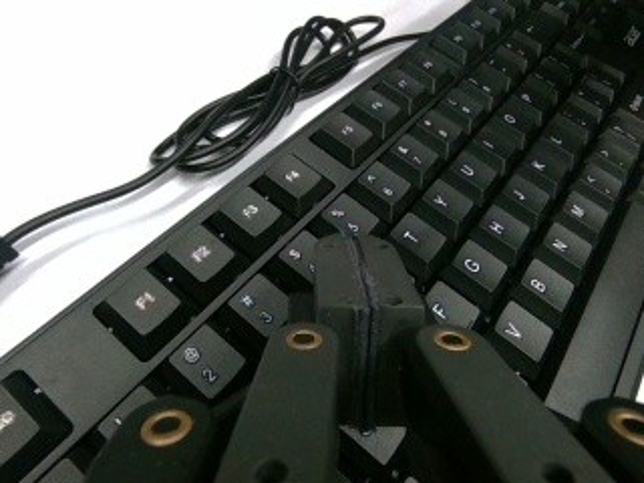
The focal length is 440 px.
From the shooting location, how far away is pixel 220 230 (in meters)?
0.124

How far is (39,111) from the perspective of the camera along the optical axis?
16.3 centimetres

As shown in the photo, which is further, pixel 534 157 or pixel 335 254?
pixel 534 157

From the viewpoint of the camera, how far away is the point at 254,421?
0.053 meters

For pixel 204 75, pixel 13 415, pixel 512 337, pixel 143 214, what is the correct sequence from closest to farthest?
pixel 13 415, pixel 512 337, pixel 143 214, pixel 204 75

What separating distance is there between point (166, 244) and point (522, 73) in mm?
169

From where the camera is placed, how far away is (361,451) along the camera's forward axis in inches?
3.35

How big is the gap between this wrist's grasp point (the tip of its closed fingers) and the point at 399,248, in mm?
23

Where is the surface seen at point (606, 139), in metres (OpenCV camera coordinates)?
(0.113, -0.040, 0.175)

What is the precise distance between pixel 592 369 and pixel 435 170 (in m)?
0.076

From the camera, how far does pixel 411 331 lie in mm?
78

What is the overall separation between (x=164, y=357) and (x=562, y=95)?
0.190 metres

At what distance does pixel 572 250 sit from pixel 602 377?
4.0 centimetres

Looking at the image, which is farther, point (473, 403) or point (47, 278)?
point (47, 278)

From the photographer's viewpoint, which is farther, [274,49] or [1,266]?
[274,49]

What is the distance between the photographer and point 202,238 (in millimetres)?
118

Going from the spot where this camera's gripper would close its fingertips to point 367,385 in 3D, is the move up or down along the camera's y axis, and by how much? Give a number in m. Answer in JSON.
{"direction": "down", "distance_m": 0.019}

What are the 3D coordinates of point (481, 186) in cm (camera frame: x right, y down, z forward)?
(5.4, -1.9, 14.8)

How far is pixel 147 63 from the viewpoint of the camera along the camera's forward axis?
0.615 feet

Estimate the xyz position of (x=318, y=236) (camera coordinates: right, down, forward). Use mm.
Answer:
(-1, -1, 130)

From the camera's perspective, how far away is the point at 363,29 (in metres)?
0.228

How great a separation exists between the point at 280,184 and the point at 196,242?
0.104 ft

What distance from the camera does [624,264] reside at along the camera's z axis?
0.465ft

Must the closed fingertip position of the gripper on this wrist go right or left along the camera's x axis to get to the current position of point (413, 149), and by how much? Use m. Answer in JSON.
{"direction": "right", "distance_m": 0.025}

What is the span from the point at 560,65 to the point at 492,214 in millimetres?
105

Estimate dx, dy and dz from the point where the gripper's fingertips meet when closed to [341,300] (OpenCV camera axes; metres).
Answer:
(-0.004, 0.003, -0.035)

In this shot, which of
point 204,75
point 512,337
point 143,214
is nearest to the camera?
point 512,337
